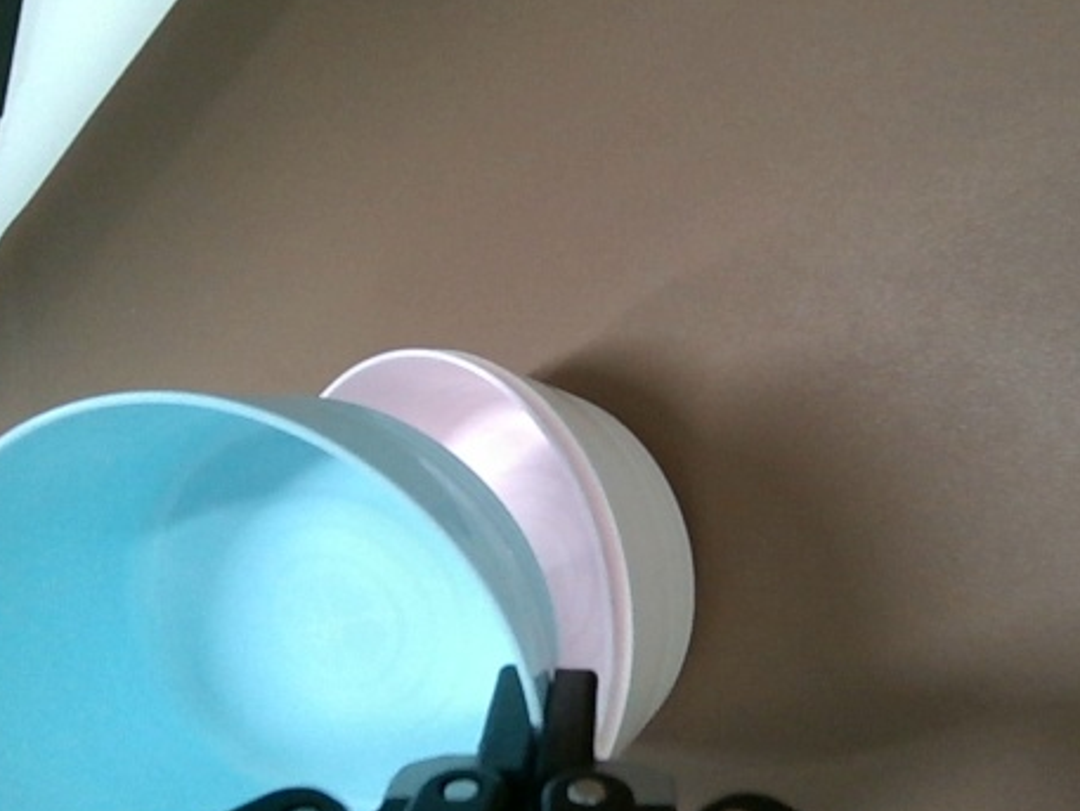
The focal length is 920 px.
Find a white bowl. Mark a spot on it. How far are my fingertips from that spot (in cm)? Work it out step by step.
Where the fingertips would meet: at (553, 724), depth ≈ 16.4 cm
White bowl: at (651, 528), depth ≈ 22.0 cm
Forward = object depth - fingertip depth = 22.0 - 16.4 = 5.6 cm
Right of the fingertips ≈ 2.0 cm
Down from the fingertips ≈ -2.7 cm
Total distance = √(forward² + right² + down²) = √(5.6² + 2.0² + (-2.7)²) = 6.5 cm
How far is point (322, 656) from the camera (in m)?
0.197
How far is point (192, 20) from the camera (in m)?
0.394
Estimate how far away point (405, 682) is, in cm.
19.5
